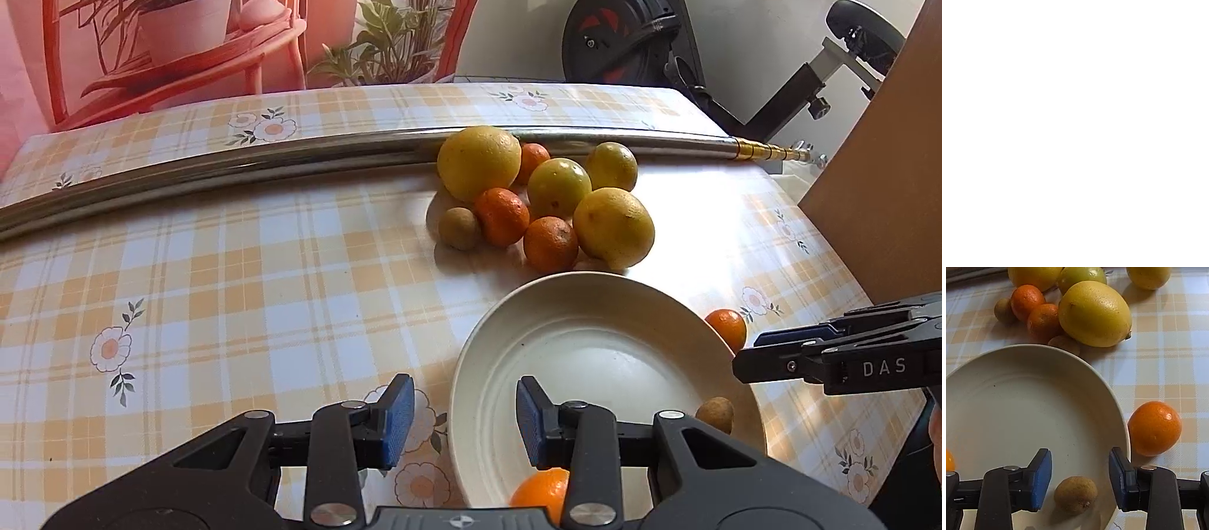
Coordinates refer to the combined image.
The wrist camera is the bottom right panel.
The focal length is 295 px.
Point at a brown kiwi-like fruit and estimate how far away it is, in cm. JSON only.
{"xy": [1075, 494], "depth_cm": 18.0}
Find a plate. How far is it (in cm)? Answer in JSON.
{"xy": [999, 387], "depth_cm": 26.1}
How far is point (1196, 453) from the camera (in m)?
0.197
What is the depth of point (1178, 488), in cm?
8.8
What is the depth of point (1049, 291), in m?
0.315
